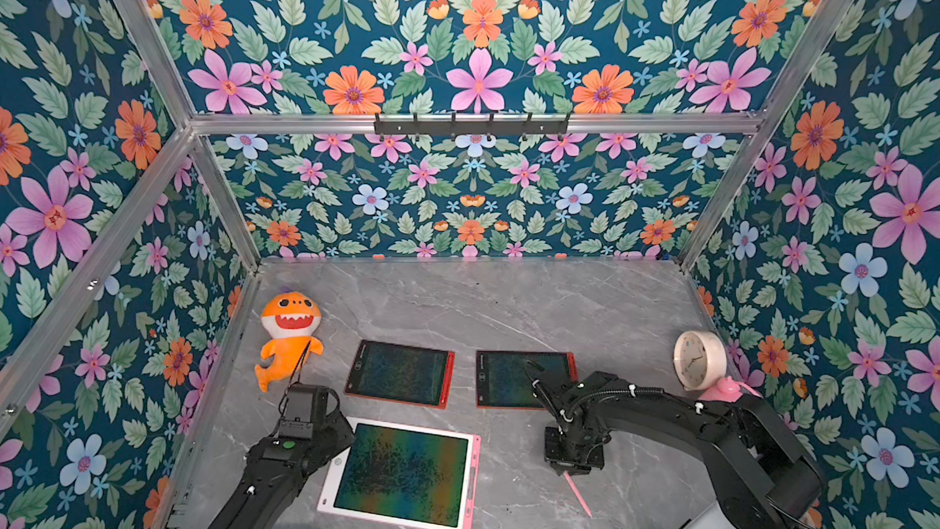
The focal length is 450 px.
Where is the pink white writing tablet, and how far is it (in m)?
(424, 477), 0.866 m
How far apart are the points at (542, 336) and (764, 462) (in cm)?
60.4
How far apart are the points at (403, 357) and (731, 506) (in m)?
0.691
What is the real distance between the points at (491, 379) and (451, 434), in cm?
15.3
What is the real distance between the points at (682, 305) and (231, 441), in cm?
108.0
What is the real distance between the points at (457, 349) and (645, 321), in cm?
46.6
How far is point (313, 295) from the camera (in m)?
1.162
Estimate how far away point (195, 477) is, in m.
0.892
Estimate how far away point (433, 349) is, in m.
1.059
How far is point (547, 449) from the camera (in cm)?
80.5
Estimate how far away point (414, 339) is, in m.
1.072
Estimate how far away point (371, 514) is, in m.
0.831
